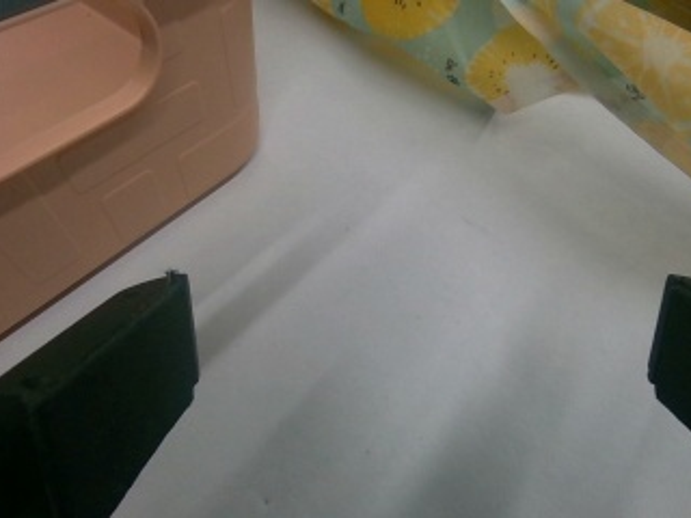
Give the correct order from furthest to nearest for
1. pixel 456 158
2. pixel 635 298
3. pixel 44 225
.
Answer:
pixel 456 158
pixel 635 298
pixel 44 225

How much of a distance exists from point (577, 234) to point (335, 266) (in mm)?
89

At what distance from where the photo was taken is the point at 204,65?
132mm

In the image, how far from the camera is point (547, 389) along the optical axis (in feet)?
0.44

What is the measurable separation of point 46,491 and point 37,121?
176mm

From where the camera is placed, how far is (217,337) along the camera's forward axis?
5.55 inches

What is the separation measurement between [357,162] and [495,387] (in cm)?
9.7

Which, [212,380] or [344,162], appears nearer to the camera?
[212,380]

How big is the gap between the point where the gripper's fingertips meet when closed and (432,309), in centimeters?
3.8

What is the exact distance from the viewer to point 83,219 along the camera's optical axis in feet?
0.43

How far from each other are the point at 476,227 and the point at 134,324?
125mm

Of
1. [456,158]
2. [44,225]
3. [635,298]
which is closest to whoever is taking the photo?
[44,225]

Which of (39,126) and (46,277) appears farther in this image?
(39,126)

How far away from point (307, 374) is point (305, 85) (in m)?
0.13

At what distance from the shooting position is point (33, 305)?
13.8 centimetres

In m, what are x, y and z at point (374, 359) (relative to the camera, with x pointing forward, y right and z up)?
(0.138, 0.009, -0.030)

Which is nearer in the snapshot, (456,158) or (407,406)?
(407,406)

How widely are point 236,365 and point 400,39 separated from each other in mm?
144

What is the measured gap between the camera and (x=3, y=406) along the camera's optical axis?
55 mm

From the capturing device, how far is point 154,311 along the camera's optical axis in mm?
74

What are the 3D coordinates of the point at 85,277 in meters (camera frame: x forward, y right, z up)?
(0.151, -0.080, -0.006)

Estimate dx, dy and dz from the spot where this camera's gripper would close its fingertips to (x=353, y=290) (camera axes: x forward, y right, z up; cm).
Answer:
(3.9, -1.5, -0.2)

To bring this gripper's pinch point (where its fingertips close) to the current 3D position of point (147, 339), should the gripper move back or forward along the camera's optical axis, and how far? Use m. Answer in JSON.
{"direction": "back", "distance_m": 0.040}

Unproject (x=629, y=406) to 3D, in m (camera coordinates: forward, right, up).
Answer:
(0.131, 0.083, -0.043)

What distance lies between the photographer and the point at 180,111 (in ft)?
0.44

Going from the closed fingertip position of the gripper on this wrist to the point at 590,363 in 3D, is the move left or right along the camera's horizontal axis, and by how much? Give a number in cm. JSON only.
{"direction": "right", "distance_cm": 5.7}

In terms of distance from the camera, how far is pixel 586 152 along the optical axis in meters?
0.19
